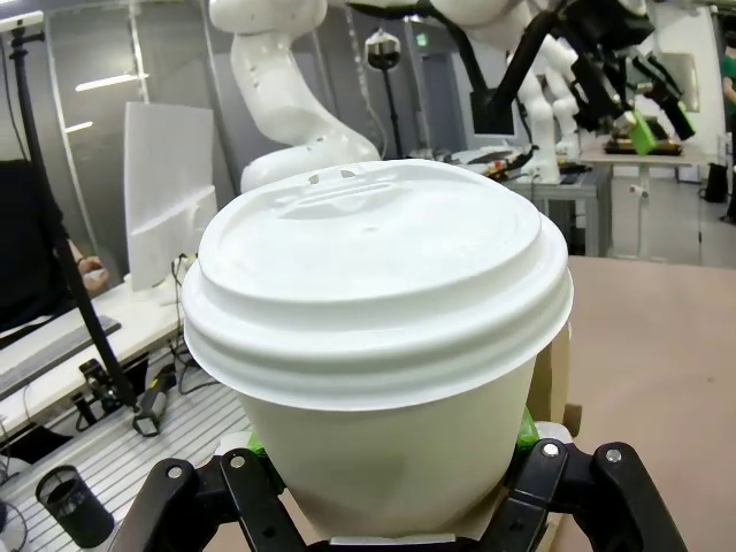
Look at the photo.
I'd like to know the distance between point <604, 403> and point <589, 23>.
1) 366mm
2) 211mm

1

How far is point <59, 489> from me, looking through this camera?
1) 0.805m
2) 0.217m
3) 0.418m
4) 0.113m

3

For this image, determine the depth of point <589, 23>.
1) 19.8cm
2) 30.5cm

2

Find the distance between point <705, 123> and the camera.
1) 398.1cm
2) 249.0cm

1

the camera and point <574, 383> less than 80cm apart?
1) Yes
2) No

1

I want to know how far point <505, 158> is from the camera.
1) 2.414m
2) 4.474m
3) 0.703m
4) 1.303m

1

